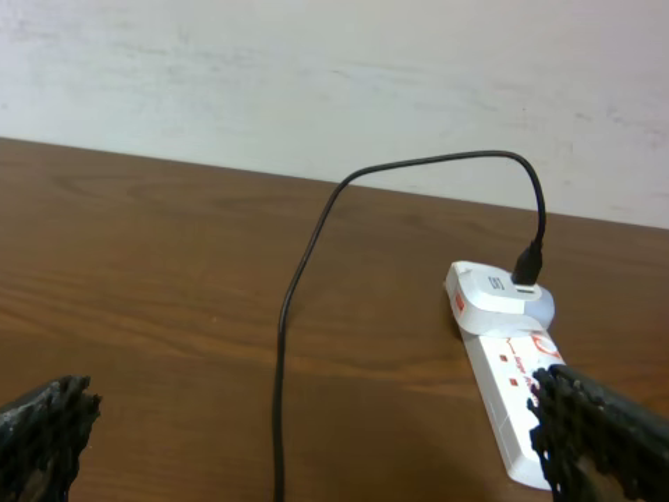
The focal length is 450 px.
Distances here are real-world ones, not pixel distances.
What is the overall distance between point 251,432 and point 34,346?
0.548 feet

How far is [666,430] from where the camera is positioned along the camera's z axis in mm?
67

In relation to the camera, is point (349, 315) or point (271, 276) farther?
point (271, 276)

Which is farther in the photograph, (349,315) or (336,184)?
(336,184)

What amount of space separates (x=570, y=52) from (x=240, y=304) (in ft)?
1.55

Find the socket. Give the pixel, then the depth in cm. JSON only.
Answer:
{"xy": [503, 370], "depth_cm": 31.5}

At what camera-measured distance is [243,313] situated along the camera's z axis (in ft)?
1.18

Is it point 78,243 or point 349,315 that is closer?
point 349,315

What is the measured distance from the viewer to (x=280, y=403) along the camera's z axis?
0.949 feet

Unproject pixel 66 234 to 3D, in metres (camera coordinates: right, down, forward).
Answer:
(-0.259, -0.015, 0.417)

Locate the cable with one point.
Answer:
[283,328]

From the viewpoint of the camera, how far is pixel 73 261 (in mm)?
385

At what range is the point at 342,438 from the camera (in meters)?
0.27

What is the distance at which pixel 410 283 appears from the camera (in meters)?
0.42

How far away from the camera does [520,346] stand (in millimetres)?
330

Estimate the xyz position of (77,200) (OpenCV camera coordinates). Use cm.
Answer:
(-28.4, -5.6, 47.7)

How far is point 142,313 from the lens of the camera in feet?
1.12

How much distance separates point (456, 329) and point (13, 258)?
0.39 metres

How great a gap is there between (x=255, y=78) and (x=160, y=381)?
39.6cm
